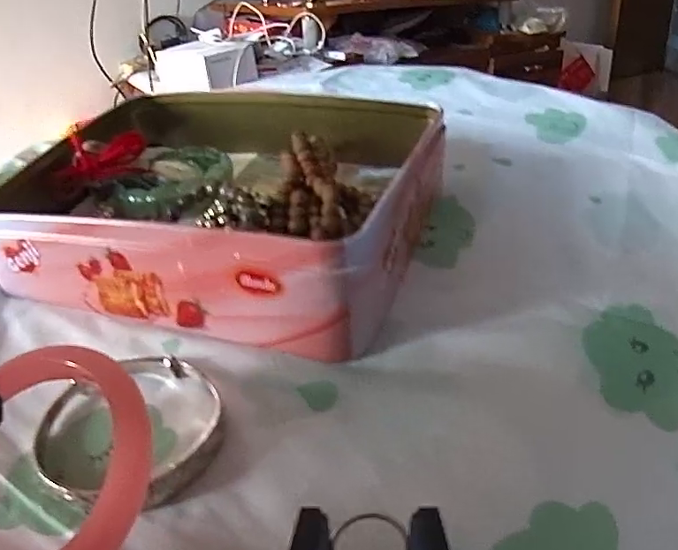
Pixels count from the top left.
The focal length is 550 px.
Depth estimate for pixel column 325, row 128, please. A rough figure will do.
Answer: I'd say 30 cm.
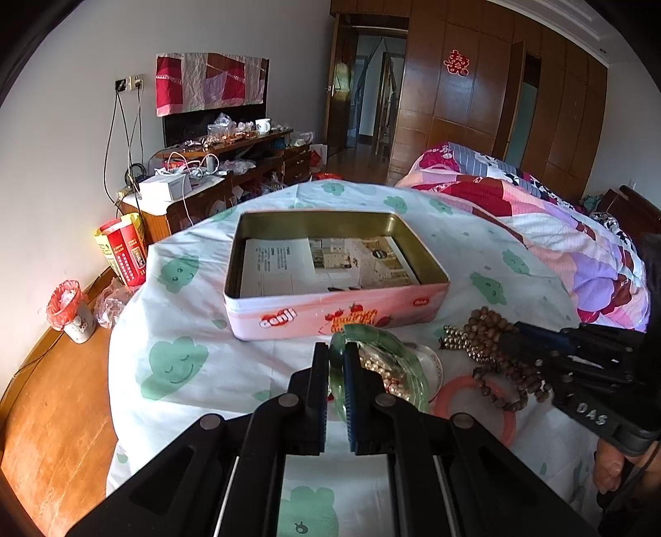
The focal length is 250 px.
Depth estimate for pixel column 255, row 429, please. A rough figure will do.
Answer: I'd say 6 cm.
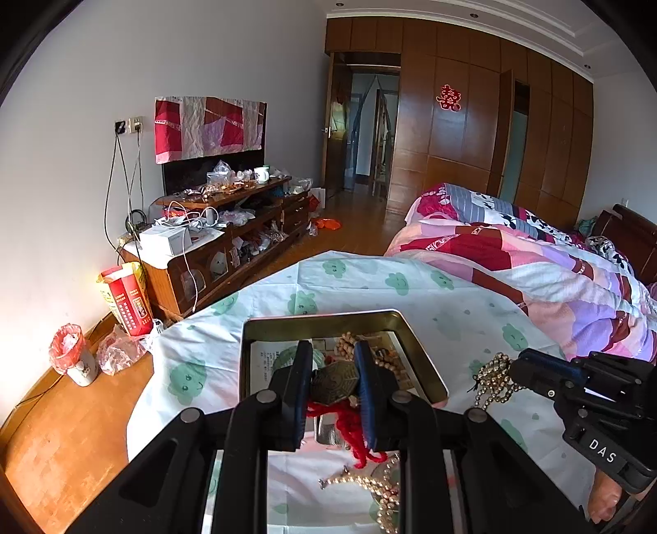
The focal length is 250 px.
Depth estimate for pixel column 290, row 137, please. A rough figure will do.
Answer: I'd say 214 cm.
